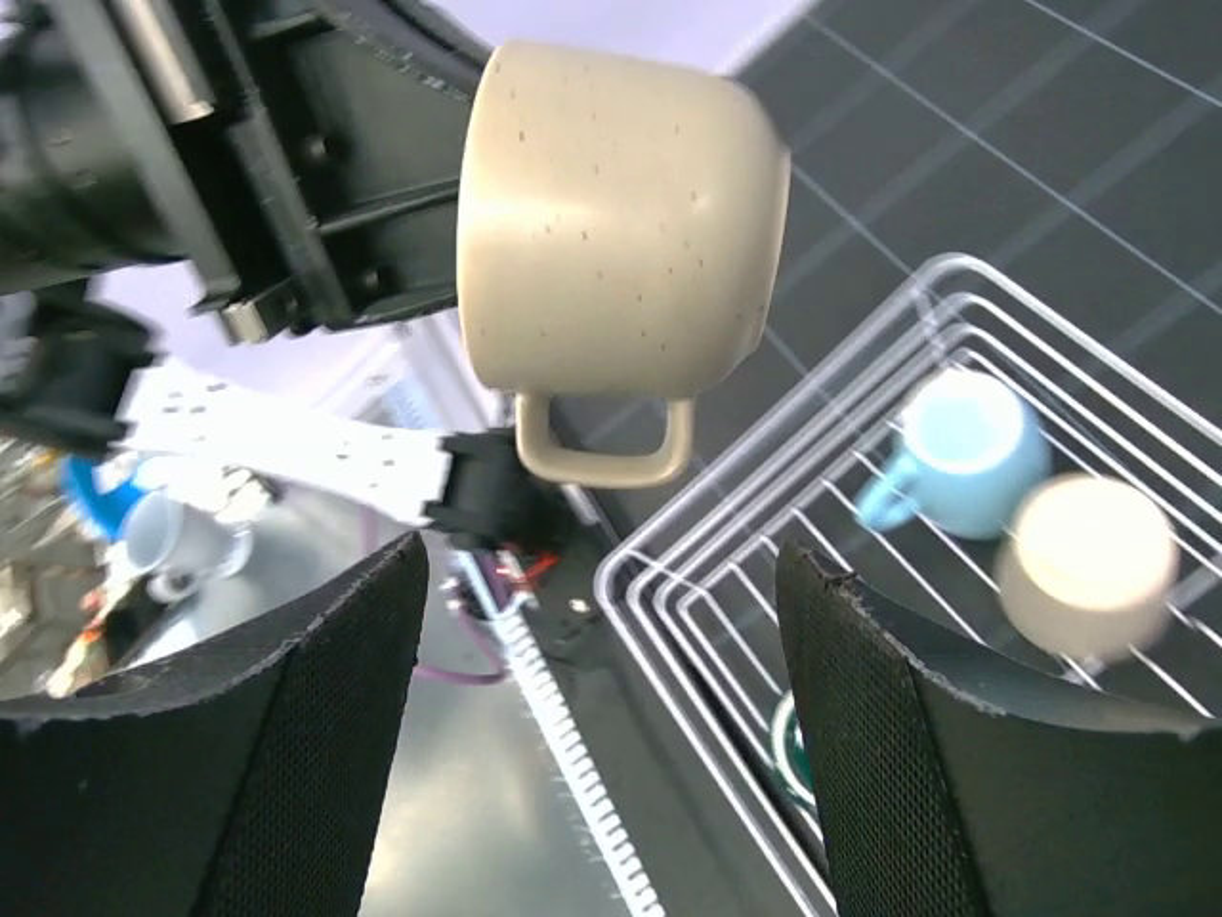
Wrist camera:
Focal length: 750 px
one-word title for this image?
Mugs
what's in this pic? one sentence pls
A cream mug sits in front of black robot hardware, beside a wire rack holding a light blue mug and other cups.
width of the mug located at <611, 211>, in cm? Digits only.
5.4
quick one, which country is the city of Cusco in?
Peru
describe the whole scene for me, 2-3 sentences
A speckled cream mug is up close near the top, in front of a black robotic gripper or arm, with the camera's own dark textured jaws at the bottom edge. To the right, a metal wire rack on a dark surface with pale lines holds a light blue mug, a cream cup and a partly hidden green item. The left side is a blurry, bright workspace with a white perforated bar, cables and some clutter that includes a white mug.
